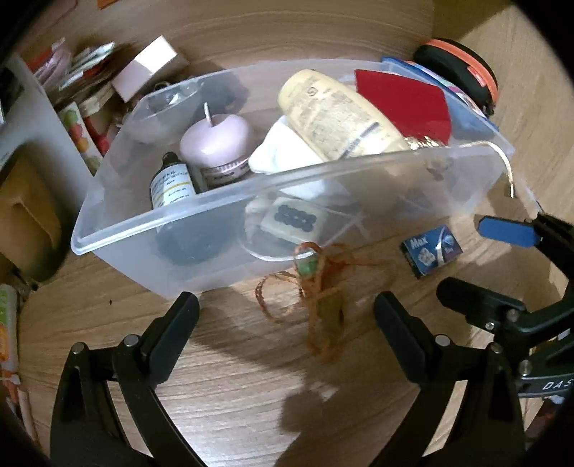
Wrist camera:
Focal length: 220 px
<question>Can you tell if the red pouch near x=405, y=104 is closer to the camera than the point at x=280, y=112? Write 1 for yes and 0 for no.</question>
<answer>1</answer>
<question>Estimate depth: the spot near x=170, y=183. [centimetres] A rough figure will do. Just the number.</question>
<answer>11</answer>
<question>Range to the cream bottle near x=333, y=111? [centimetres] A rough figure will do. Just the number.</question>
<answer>11</answer>
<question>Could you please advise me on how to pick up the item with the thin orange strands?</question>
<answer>Grip it gently by its solid body and keep the loose strands from snagging on the fingers.</answer>
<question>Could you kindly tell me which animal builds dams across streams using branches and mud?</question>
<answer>Beavers build dams across streams using branches and mud.</answer>
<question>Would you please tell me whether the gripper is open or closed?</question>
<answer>It is open.</answer>
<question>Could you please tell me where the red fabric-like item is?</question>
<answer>The red item is inside the clear plastic bin.</answer>
